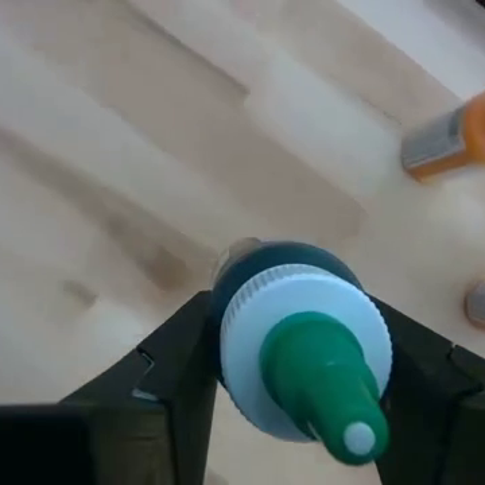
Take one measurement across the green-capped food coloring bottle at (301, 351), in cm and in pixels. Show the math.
Real span ≈ 3.1 cm
Edge pixels: (220, 348), (391, 355)
Apparent span = √((391 - 220)² + (355 - 348)²) = 171 px
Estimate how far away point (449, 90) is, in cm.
26.1
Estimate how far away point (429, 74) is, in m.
0.261
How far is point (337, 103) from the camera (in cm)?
25.7
